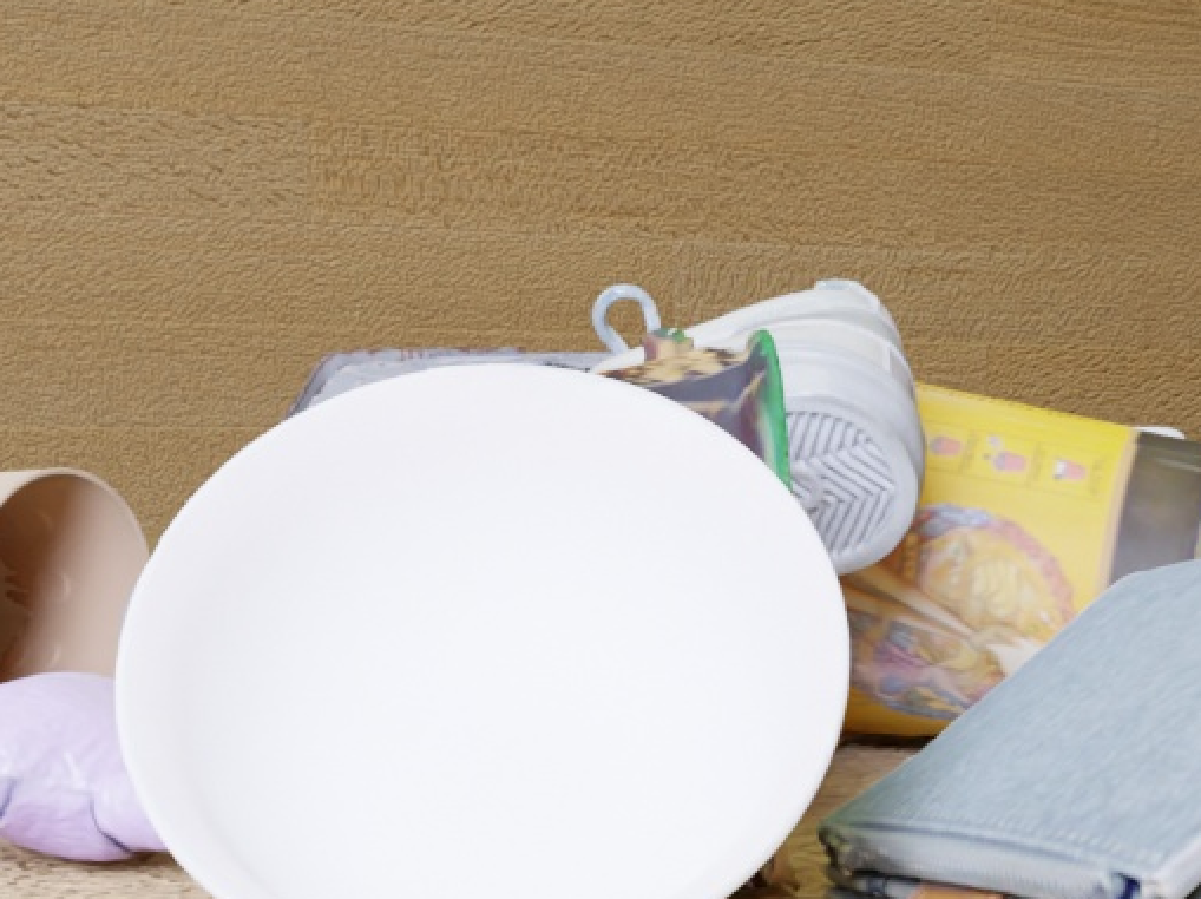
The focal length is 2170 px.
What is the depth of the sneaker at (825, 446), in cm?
60.4
